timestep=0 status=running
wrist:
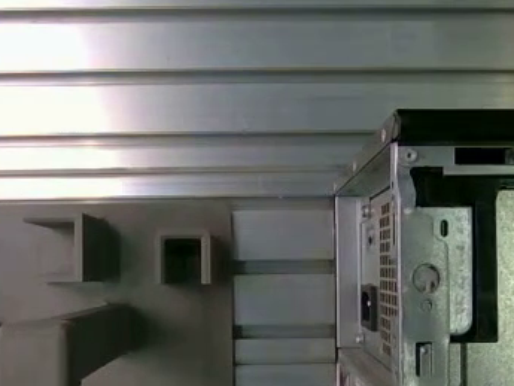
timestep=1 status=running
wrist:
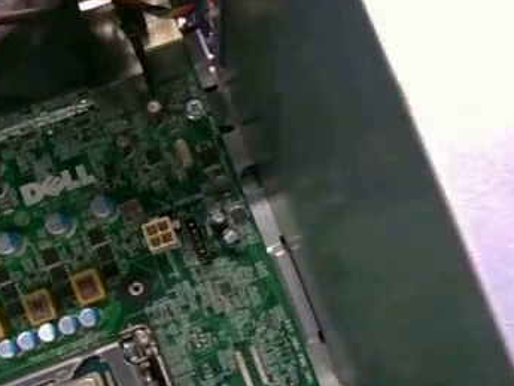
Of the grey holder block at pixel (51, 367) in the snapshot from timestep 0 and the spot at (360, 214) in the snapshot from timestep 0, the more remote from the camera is the spot at (360, 214) in the snapshot from timestep 0.
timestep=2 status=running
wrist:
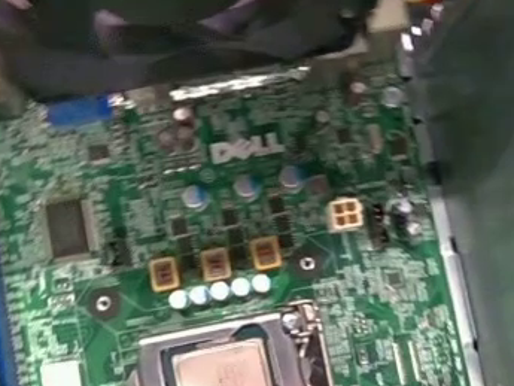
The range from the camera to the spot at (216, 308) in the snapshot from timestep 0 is 36 centimetres.
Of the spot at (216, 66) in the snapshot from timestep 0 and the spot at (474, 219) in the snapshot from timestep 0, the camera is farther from the spot at (216, 66) in the snapshot from timestep 0.
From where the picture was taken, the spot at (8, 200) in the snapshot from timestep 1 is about 22 centimetres away.
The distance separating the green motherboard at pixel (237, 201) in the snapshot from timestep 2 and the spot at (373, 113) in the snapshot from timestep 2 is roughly 6 centimetres.
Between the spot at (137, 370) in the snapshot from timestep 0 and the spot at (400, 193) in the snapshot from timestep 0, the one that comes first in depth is the spot at (400, 193) in the snapshot from timestep 0.
